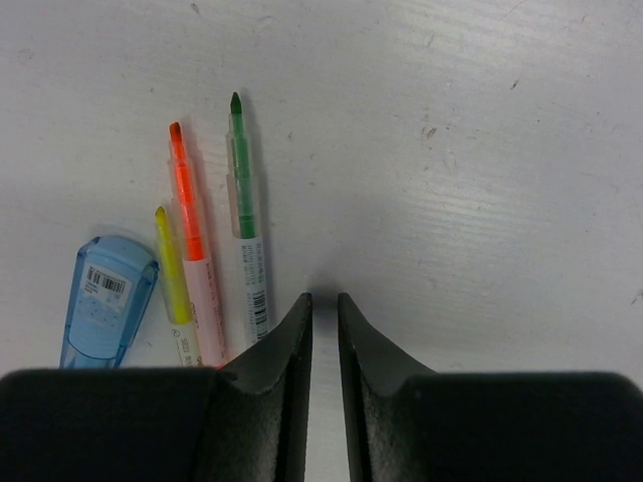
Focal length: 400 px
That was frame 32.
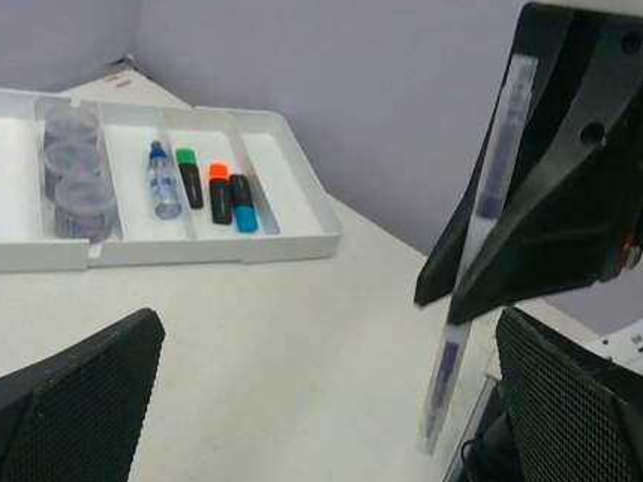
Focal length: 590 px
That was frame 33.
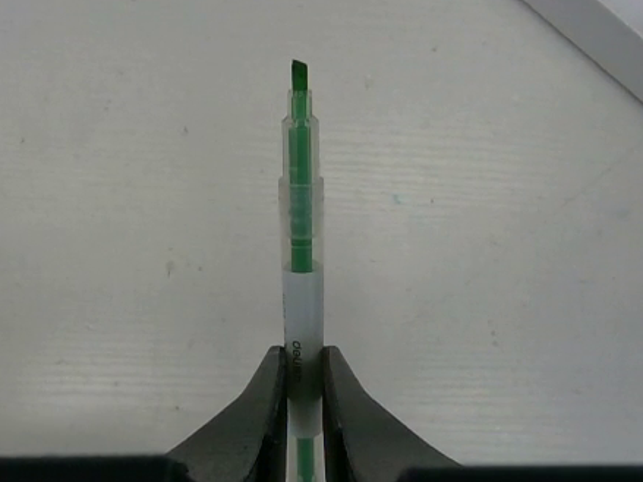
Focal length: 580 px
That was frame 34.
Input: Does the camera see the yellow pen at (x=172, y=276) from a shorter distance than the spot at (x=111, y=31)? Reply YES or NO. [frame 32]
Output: NO
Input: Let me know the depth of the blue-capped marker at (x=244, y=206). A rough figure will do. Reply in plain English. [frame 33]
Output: Along the camera's viewing axis, the blue-capped marker at (x=244, y=206) is 76 cm out.
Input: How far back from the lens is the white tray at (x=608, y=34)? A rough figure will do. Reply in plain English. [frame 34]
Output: The white tray at (x=608, y=34) appears at a camera distance of 24 cm.
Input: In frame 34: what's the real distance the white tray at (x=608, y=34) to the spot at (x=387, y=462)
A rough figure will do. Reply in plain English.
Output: The real-world distance between the white tray at (x=608, y=34) and the spot at (x=387, y=462) is approximately 23 cm.
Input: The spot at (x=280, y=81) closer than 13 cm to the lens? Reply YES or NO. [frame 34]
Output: NO
